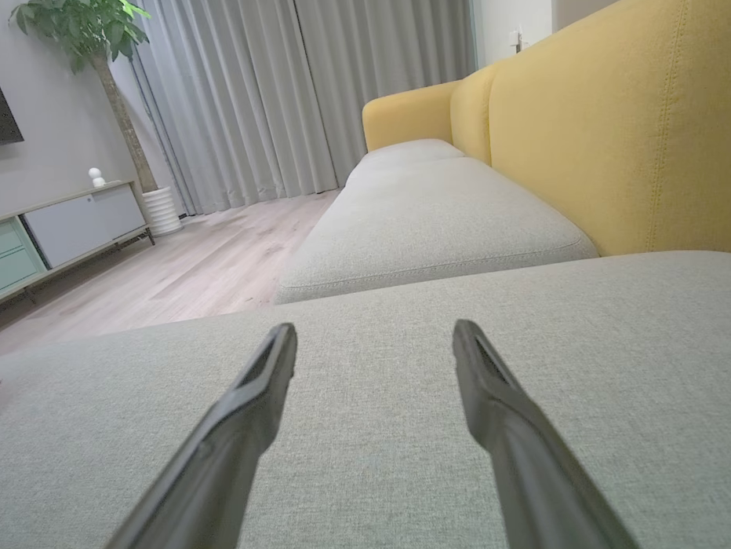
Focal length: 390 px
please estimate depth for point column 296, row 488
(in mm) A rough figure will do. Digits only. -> 215
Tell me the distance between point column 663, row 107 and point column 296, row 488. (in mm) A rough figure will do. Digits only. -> 602
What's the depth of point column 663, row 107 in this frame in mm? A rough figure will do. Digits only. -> 490
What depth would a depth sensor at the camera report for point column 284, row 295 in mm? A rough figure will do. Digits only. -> 670
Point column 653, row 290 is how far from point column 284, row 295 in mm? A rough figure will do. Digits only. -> 518
